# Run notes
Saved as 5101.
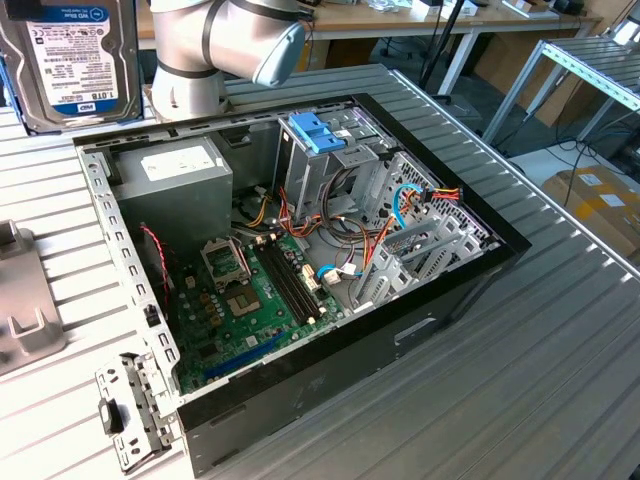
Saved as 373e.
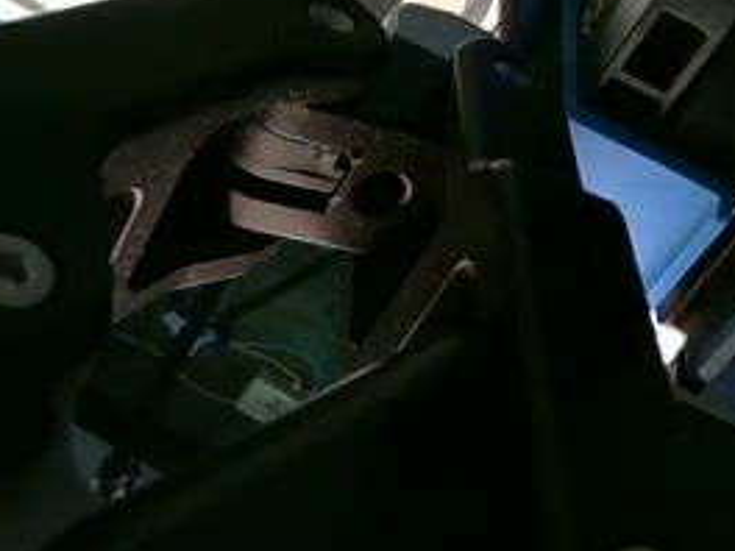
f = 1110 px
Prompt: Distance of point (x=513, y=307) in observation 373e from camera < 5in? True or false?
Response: true

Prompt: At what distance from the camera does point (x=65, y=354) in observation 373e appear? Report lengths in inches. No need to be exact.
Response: 3in

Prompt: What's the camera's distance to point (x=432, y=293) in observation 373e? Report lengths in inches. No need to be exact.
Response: 4in

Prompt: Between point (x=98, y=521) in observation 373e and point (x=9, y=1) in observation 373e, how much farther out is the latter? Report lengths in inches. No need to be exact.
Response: 20in

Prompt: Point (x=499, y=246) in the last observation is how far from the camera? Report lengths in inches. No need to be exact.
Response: 4in

